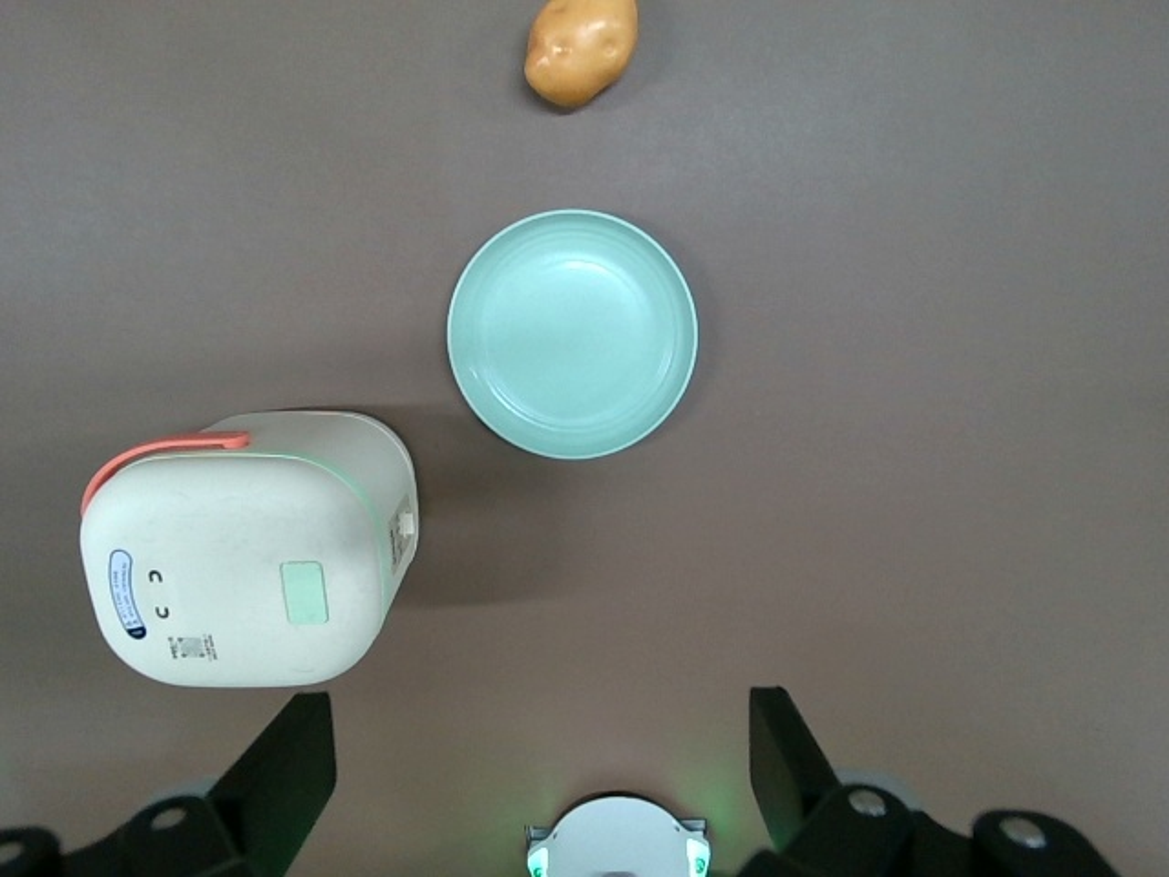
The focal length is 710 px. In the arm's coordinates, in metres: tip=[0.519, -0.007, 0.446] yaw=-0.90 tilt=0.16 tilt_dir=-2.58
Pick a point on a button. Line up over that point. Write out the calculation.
Button: at (302, 576)
Spot straight below the gripper: (592, 348)
Offset right in the image ≈ -0.181 m
Offset up in the image ≈ -0.113 m
Image right, in the arm's axes = (cos(yaw), sin(yaw)) = (cos(-0.90), sin(-0.90)) = (0.622, -0.783)
Image up, in the arm's axes = (-sin(yaw), cos(yaw)) = (0.783, 0.622)
Move = offset right × image right + offset up × image up = -0.181 × (0.622, -0.783) + (-0.113) × (0.783, 0.622) = (-0.201, 0.071) m
Goal = tip + move = (0.519, -0.007) + (-0.201, 0.071) = (0.318, 0.064) m
Distance to move = √((-0.201)² + 0.071²) = 0.213 m
Already lined up (within 0.02 m)? 0.213 ≥ 0.02, so no
